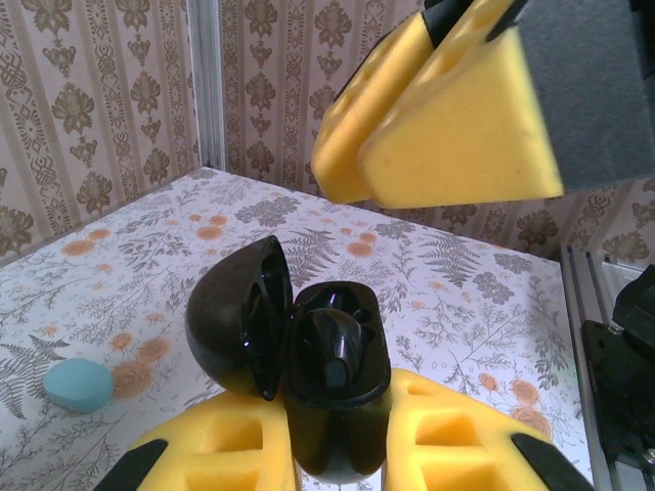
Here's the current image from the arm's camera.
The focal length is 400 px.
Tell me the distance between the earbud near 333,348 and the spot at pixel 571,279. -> Approximately 0.659 m.
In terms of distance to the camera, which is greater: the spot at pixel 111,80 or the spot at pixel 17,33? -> The spot at pixel 111,80.
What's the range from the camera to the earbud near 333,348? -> Approximately 0.069 m.
